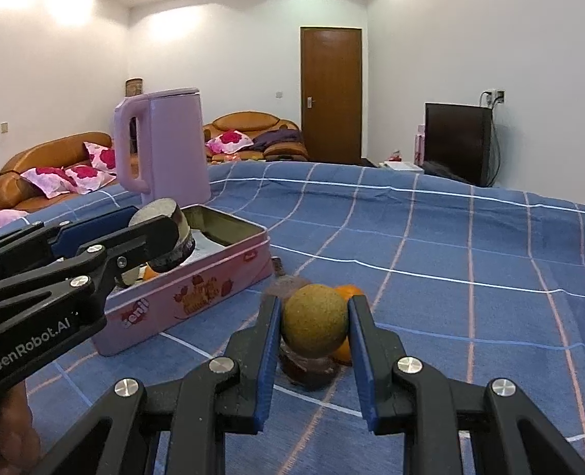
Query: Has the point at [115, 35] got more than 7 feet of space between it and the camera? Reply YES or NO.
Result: YES
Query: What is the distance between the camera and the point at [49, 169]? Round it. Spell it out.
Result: six feet
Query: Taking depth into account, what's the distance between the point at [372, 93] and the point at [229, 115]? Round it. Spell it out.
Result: six feet
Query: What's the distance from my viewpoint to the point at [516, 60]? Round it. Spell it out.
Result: four feet
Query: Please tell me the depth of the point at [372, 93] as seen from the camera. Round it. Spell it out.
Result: thirteen feet
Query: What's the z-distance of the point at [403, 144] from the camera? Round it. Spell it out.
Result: ten feet
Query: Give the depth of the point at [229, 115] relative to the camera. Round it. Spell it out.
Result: thirteen feet
